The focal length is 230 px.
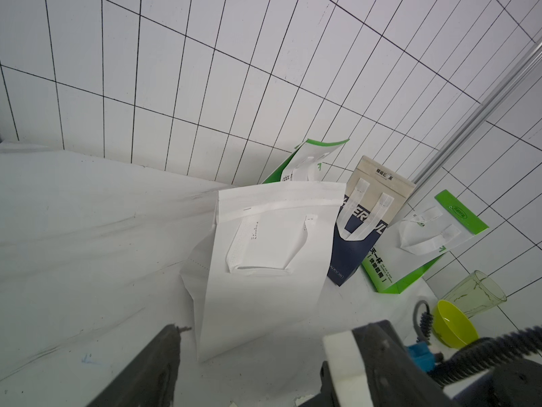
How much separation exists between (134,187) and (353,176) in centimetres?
48.4

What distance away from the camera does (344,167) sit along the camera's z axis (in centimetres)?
75.7

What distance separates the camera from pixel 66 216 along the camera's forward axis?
388mm

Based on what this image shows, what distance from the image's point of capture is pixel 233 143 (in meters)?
0.62

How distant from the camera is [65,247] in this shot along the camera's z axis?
1.161 ft

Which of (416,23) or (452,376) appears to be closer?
(452,376)

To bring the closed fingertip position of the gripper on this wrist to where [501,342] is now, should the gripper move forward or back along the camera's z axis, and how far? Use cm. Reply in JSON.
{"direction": "forward", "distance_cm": 2.7}

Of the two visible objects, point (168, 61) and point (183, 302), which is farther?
point (168, 61)

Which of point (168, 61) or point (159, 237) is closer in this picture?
point (159, 237)

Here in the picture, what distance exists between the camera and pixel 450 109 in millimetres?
698

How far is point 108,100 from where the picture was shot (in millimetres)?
490

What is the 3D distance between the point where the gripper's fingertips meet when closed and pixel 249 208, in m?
0.20

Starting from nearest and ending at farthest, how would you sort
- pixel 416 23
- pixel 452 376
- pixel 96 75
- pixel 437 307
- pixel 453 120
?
1. pixel 452 376
2. pixel 96 75
3. pixel 416 23
4. pixel 437 307
5. pixel 453 120

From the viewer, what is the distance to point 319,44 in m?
0.51

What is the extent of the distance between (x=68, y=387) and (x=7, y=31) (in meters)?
0.55

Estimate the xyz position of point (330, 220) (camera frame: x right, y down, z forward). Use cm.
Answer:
(10.0, 2.7, 38.9)

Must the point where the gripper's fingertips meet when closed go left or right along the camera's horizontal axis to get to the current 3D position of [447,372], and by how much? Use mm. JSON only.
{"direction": "right", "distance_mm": 105}

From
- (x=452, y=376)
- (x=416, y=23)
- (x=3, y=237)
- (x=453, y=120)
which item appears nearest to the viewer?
(x=452, y=376)

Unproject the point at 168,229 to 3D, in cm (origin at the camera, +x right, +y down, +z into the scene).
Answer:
(-21.0, 5.0, 46.0)

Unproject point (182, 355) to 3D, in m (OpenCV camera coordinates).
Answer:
(-0.128, 0.206, 0.325)

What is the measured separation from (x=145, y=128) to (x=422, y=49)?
0.70 meters

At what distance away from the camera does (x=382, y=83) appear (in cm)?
60.2

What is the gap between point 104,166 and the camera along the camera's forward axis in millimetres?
500

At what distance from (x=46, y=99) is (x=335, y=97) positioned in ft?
2.14

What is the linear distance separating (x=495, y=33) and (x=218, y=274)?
2.744ft

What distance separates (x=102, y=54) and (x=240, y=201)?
1.410 ft

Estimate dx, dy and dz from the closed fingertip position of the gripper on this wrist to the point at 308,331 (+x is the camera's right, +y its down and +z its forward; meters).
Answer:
(0.074, 0.180, 0.346)
